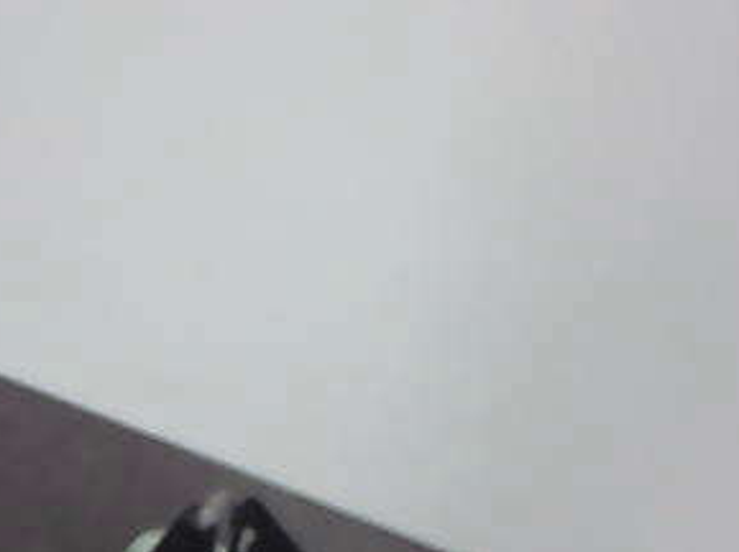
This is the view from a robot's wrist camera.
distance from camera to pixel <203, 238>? 76.0 cm or so.
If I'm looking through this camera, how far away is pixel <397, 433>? 85.0 cm or so.
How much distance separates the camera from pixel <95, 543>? The camera is 60.5 cm from pixel <95, 543>.
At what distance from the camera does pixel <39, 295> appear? That's 73.8 cm.
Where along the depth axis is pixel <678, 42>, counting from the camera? It's about 81.7 cm away.
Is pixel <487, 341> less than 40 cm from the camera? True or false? false
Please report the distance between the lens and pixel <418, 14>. Somewhere near 75.6 cm.
